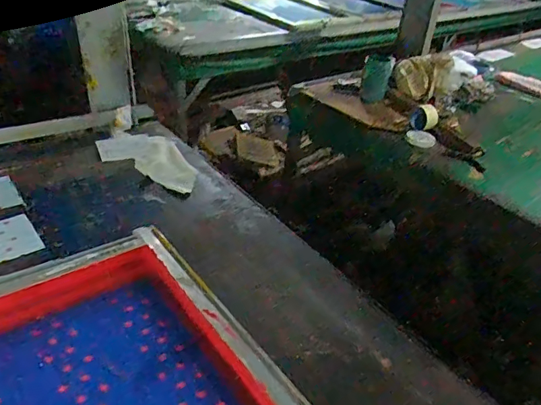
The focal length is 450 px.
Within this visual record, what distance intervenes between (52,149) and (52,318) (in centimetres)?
59.5

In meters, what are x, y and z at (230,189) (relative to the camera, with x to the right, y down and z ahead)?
(-0.093, -0.031, 1.081)

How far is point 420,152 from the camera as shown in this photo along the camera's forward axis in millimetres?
1389

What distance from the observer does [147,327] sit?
720mm

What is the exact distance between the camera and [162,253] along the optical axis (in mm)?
838

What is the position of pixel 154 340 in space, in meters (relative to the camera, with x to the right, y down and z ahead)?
(-0.173, 0.208, 0.700)

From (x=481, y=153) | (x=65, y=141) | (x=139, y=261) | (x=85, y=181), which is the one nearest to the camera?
(x=139, y=261)

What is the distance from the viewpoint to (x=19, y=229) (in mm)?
914

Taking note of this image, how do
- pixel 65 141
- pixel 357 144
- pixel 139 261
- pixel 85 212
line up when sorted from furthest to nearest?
pixel 357 144 → pixel 65 141 → pixel 85 212 → pixel 139 261

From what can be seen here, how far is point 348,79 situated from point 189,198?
3.053 feet

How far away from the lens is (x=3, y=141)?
1.194m

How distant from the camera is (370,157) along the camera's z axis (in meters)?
1.540

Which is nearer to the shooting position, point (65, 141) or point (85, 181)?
point (85, 181)

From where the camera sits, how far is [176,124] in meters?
2.137

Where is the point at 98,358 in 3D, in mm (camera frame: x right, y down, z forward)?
(-246, 224, 675)

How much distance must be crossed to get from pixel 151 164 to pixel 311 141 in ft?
2.513

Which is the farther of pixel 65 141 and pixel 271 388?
pixel 65 141

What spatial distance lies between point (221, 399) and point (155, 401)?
0.089 m

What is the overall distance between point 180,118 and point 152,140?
91.9cm

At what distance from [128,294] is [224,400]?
0.257 metres

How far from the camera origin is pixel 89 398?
0.623 meters

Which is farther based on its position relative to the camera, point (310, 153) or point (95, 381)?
point (310, 153)

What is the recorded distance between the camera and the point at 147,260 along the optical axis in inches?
32.45
